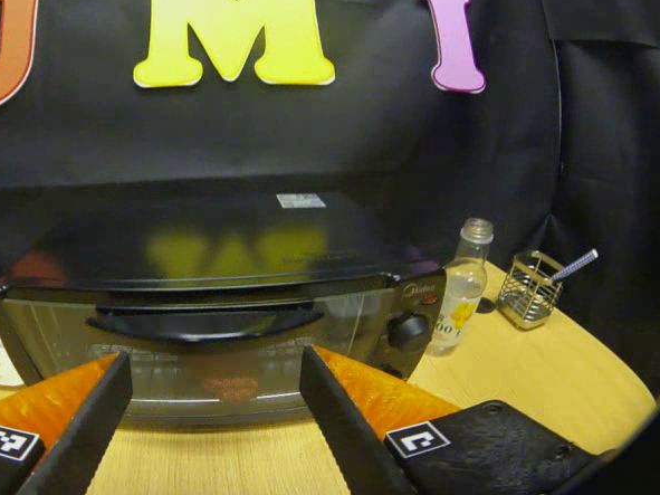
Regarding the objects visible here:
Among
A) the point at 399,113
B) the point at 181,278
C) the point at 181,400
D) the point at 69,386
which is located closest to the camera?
the point at 69,386

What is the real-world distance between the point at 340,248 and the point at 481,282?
0.662ft

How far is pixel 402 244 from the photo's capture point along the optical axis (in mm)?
290

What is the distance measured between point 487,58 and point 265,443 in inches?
33.33

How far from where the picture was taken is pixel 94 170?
0.437 m

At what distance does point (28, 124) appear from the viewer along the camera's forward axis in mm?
363

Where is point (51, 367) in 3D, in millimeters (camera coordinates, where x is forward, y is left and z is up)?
(196, 197, -114)

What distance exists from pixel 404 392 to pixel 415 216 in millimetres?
620

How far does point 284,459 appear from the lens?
27.7cm

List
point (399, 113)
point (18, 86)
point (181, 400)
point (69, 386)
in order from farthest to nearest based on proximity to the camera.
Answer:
point (399, 113)
point (18, 86)
point (181, 400)
point (69, 386)

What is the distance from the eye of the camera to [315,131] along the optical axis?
1.833ft

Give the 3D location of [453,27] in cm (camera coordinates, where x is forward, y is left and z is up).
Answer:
(57.2, -29.8, 47.5)

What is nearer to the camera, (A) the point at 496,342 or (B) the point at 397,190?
(A) the point at 496,342

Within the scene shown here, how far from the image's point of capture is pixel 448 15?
1.836 feet

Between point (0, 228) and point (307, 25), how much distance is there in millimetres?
662

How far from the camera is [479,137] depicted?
699 mm

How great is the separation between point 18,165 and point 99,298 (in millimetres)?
428

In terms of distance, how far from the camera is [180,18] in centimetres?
40.6

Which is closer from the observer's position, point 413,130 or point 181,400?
point 181,400

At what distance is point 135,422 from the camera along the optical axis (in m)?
0.256

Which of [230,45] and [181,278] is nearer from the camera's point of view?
[181,278]

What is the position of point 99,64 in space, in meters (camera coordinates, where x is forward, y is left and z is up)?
(0.381, 0.325, 0.312)

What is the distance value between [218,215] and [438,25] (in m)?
0.613
